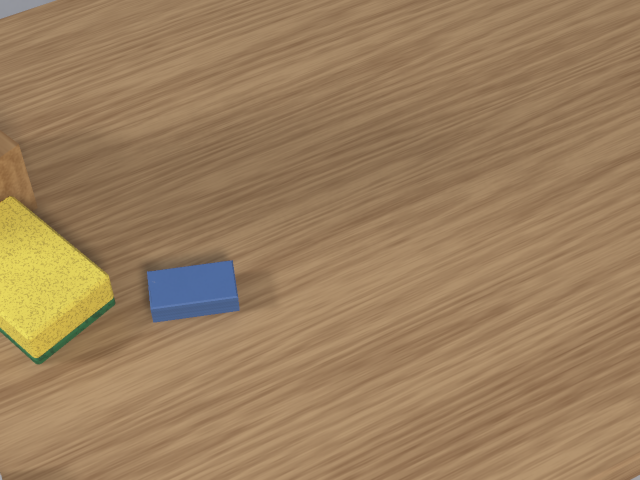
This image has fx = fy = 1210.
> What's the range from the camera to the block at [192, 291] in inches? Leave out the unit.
28
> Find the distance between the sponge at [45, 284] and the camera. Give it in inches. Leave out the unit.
27
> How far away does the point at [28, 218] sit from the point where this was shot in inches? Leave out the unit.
29
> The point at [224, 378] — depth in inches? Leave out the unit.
27
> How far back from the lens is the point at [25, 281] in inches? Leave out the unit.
27
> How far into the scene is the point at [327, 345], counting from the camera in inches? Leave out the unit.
28
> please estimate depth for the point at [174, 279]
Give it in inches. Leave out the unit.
28
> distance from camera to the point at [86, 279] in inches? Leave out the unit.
28
